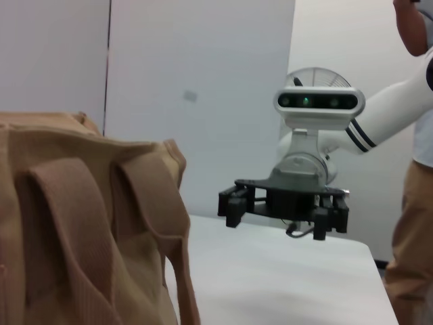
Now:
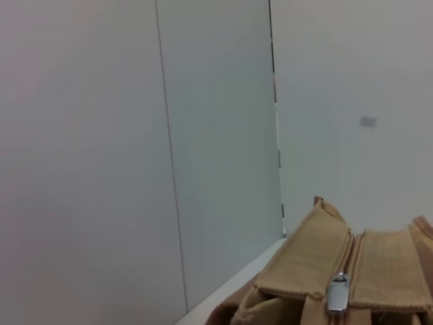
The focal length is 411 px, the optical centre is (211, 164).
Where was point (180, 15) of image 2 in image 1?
out of view
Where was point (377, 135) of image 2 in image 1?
[196, 102]
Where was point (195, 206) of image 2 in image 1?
out of view
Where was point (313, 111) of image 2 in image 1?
[141, 70]
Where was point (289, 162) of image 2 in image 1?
[113, 118]
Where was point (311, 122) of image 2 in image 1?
[138, 80]
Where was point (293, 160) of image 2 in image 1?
[117, 117]
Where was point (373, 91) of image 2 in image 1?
[197, 59]
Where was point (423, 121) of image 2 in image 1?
[235, 94]
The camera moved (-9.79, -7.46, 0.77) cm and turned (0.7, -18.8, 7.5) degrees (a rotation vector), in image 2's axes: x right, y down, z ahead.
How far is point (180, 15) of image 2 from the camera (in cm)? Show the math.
In image 1: out of view, so can't triangulate
Estimated depth ≈ 62.0 cm
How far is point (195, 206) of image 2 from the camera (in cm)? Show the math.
In image 1: out of view, so can't triangulate
Estimated depth ≈ 68.7 cm
